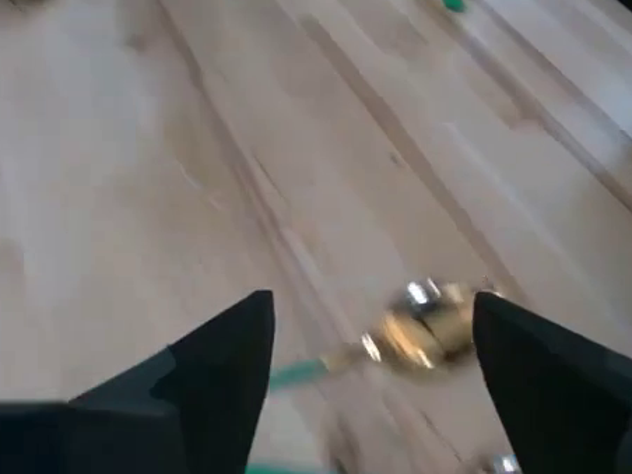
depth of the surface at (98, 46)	12 in.
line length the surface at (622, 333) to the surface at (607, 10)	13 in.
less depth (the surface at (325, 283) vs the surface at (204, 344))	The surface at (204, 344).
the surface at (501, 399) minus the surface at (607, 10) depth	-13 in.
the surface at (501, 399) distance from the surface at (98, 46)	13 in.
